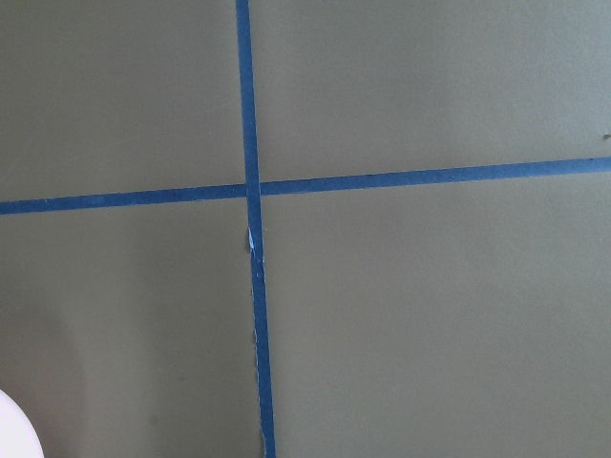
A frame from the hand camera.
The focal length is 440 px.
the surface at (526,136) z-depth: 323 mm
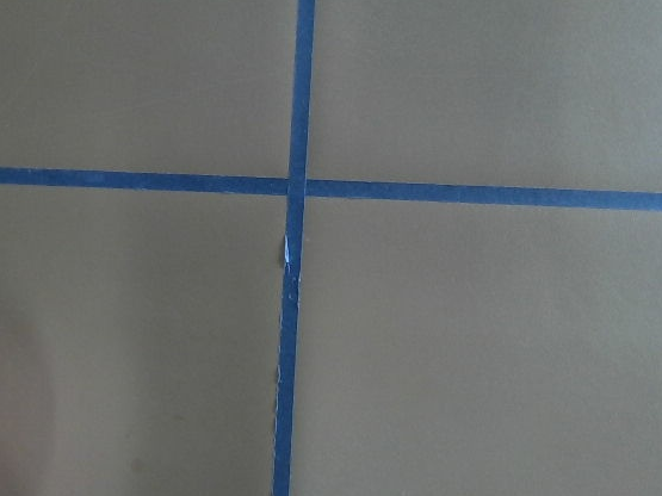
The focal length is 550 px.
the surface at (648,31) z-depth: 313 mm
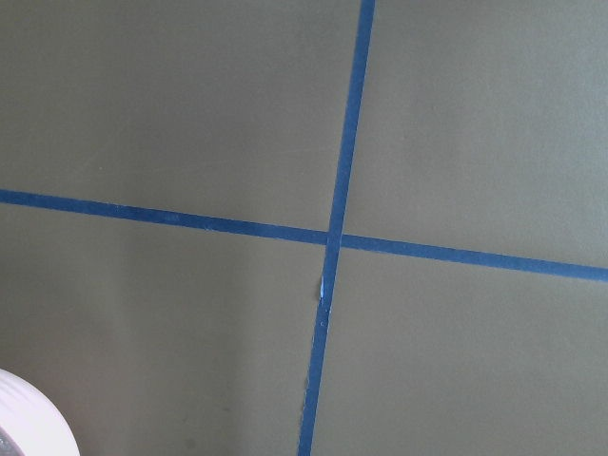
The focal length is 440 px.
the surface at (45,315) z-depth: 329 mm
